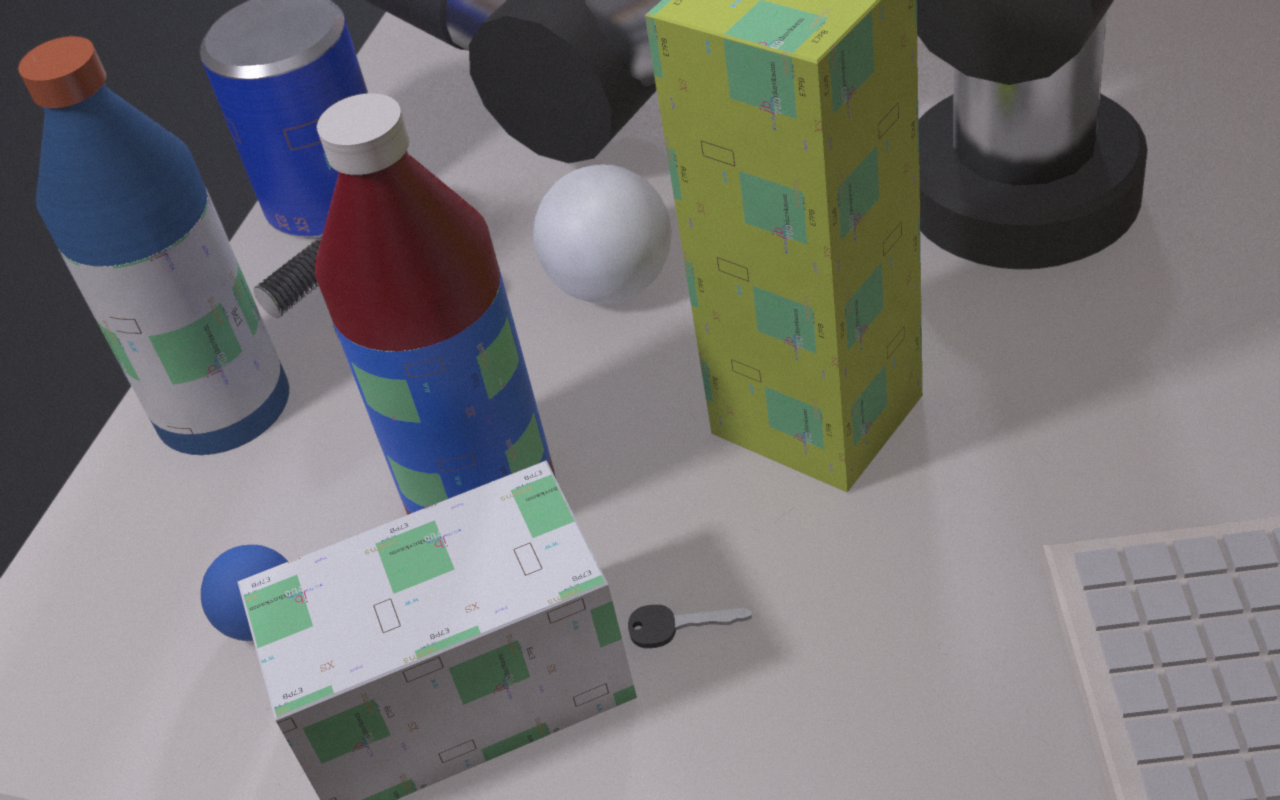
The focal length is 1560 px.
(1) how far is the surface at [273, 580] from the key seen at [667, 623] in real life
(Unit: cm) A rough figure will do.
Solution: 16
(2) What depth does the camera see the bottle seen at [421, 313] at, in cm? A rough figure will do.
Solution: 57
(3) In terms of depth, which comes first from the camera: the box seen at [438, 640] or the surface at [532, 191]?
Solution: box seen at [438, 640]
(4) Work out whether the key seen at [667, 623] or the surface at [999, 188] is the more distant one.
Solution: surface at [999, 188]
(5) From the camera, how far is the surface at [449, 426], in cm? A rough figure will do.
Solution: 62
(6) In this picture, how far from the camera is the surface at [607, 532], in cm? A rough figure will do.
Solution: 67
